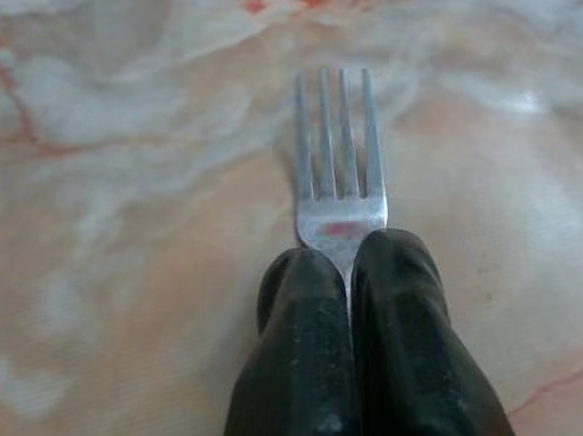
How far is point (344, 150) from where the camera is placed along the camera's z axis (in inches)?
5.40

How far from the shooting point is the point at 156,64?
0.561 feet

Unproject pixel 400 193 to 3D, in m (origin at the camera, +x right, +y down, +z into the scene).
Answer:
(0.029, -0.007, 0.127)

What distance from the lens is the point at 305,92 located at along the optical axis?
0.506 feet

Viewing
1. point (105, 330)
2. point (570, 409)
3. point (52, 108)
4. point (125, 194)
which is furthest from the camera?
point (52, 108)

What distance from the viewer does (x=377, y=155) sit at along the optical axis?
0.444 feet

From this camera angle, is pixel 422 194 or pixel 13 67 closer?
pixel 422 194

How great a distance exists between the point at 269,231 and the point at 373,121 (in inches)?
1.86

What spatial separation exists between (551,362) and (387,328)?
54mm

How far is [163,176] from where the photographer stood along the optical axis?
141mm

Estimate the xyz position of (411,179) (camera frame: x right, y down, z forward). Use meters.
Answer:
(0.032, -0.010, 0.129)

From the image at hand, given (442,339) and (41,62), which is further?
(41,62)

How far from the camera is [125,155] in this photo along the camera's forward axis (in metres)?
0.148

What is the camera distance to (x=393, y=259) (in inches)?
3.82

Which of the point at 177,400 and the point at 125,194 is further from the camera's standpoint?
the point at 125,194

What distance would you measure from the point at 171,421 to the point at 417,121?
10.3cm

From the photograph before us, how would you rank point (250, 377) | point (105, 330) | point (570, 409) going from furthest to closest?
point (105, 330) > point (570, 409) > point (250, 377)

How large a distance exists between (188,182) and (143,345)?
0.048 metres

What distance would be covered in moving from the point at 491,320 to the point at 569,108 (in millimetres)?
74

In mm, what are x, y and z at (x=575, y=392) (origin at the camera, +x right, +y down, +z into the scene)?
(59, 37, 96)

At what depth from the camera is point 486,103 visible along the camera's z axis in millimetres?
143

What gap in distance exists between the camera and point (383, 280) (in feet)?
0.291
